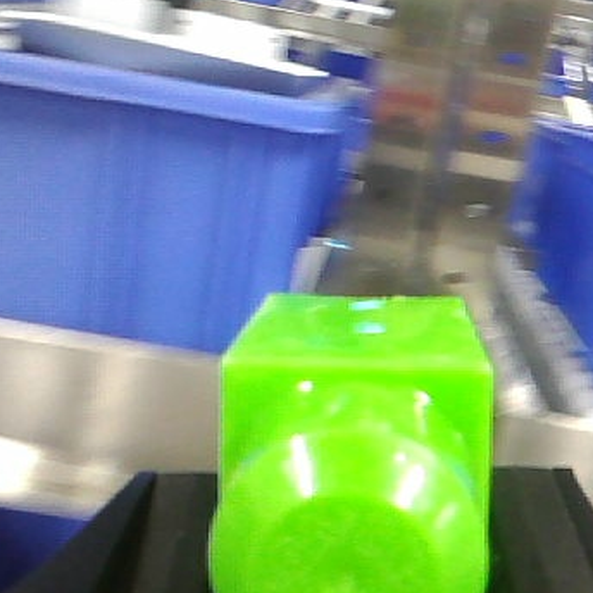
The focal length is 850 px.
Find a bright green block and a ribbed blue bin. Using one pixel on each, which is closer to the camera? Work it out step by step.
Bright green block: at (349, 547), depth ≈ 8.7 cm
Ribbed blue bin: at (31, 188), depth ≈ 47.7 cm
Depths: 8.7 < 47.7
Answer: bright green block
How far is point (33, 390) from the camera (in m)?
0.483
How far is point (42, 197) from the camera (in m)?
0.478
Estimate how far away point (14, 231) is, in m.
0.484
